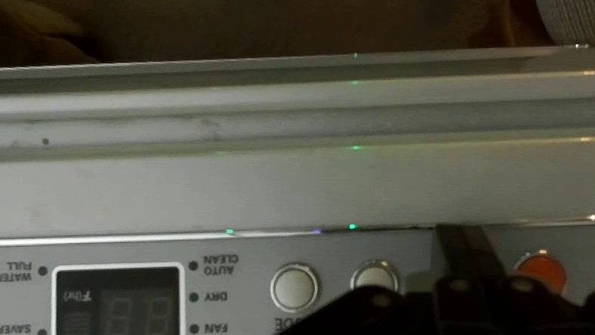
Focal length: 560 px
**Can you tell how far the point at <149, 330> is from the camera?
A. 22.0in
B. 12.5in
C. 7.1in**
C.

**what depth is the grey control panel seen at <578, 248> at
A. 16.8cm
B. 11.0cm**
A.

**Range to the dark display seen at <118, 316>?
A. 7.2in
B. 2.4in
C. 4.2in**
A.

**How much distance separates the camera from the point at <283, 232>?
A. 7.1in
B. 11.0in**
A.

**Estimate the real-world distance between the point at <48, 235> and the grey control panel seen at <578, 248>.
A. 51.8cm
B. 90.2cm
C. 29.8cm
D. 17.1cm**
D.

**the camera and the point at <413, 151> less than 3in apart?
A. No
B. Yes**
A.

